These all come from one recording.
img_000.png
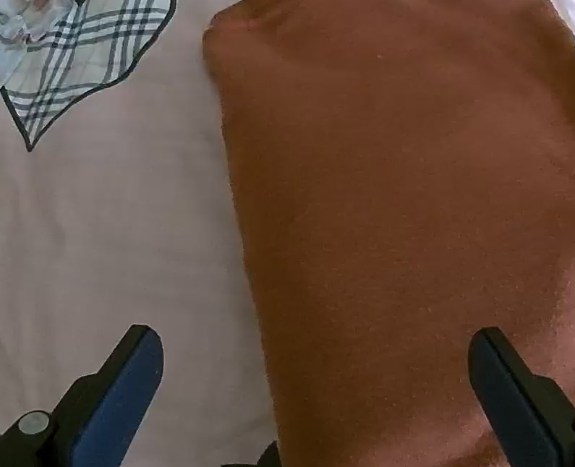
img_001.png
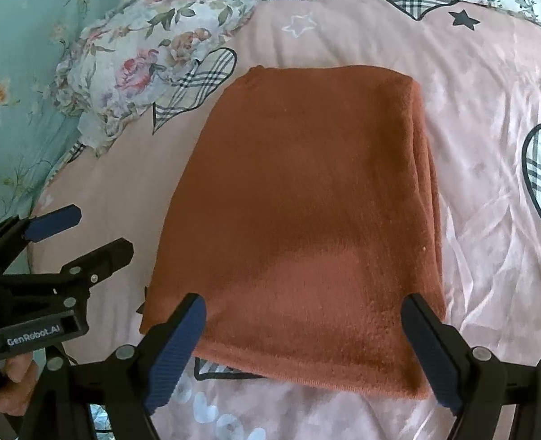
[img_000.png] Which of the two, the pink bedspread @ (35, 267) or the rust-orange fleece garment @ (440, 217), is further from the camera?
the pink bedspread

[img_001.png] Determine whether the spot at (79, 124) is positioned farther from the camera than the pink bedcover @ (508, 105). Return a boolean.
true

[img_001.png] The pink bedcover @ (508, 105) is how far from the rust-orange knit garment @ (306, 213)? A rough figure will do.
0.26m

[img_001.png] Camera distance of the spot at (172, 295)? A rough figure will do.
0.23m

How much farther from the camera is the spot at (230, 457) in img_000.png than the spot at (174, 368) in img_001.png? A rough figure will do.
0.11m

